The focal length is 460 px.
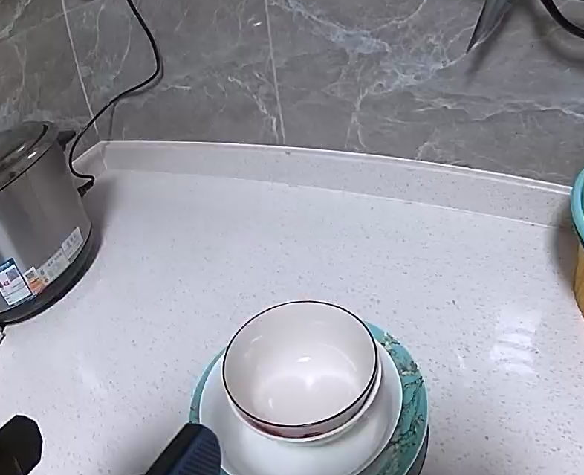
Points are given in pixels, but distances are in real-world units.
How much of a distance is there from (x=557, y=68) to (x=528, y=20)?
76 millimetres

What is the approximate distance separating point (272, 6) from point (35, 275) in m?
0.501

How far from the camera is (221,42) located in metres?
0.683

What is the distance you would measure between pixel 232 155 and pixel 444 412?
0.555 metres

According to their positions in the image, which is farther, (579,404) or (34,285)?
(34,285)

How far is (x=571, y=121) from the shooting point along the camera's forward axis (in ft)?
1.728

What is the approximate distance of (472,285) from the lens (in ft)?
1.648

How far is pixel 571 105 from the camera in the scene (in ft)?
1.692

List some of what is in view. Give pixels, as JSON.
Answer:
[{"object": "white ceramic bowl", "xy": [299, 366]}]

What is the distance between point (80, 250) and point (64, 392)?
24.5 centimetres

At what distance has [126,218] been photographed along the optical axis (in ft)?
2.545

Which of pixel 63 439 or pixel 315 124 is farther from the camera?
pixel 315 124

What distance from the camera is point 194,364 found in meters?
0.475

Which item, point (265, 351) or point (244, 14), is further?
point (244, 14)

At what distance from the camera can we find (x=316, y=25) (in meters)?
0.608

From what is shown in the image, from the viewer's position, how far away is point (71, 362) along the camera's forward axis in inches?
20.27

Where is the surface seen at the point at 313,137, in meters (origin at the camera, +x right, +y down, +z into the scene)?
(0.029, -0.156, 0.712)

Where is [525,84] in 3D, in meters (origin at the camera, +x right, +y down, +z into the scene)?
(0.296, -0.214, 0.530)
